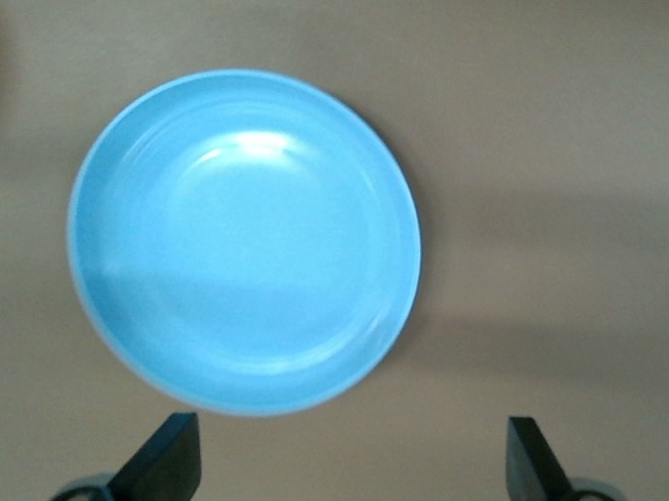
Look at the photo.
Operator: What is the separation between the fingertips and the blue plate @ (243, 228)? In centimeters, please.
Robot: roughly 17.7 cm
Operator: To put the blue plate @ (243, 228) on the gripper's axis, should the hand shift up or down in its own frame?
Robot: up
